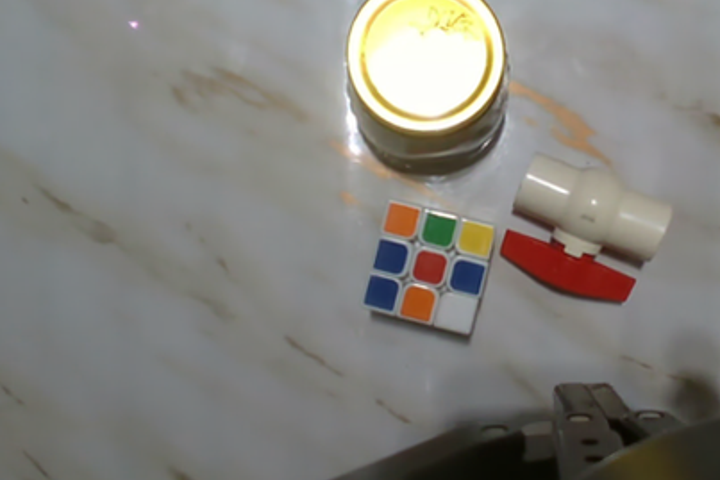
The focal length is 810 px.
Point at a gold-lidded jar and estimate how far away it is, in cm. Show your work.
Pixel: (426, 54)
Opposite edges: (349, 74), (506, 74)
Span in the image = 506 - 349 = 157 px
Real span ≈ 7.0 cm
Distance from the camera = focal length · real span / span in the image = 810 · 7.0 / 157 = 36.1 cm
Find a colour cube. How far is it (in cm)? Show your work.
Pixel: (427, 266)
Opposite edges: (376, 254), (485, 281)
Span in the image = √((485 - 376)² + (281 - 254)²) = 112 px
Real span ≈ 5.4 cm
Distance from the camera = focal length · real span / span in the image = 810 · 5.4 / 112 = 39.1 cm
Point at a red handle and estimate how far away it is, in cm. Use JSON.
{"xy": [569, 268], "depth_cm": 42.6}
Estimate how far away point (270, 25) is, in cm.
44.6
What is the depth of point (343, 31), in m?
0.45
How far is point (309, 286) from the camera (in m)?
0.44
